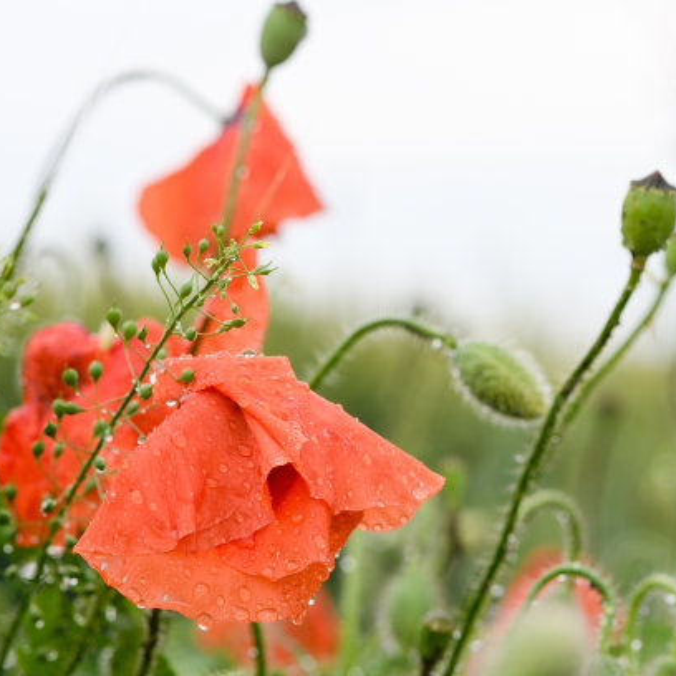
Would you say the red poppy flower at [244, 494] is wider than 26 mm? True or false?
true
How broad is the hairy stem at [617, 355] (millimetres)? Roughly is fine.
2
